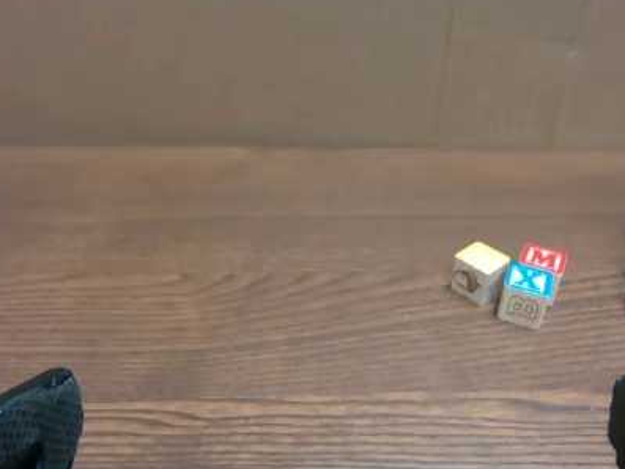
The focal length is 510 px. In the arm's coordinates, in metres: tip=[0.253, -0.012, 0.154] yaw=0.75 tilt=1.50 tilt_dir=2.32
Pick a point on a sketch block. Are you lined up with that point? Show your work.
Sketch block: at (480, 262)
Spot straight below the gripper: below the picture
Offset right in the picture ~ 0.108 m
Offset up in the picture ~ 0.238 m
Picture right, in the arm's axes = (cos(yaw), sin(yaw)) = (cos(0.75), sin(0.75)) = (0.732, 0.682)
Picture up, in the arm's axes = (-sin(yaw), cos(yaw)) = (-0.682, 0.732)
Move = offset right * picture right + offset up * picture up = 0.108 * (0.732, 0.682) + 0.238 * (-0.682, 0.732) = (-0.083, 0.248) m
Goal = tip + move = (0.253, -0.012) + (-0.083, 0.248) = (0.170, 0.236) m
Length of the move = sqrt((-0.083)**2 + 0.248**2) = 0.262 m
Lined up (within 0.02 m)? 0.262 >= 0.02, so no
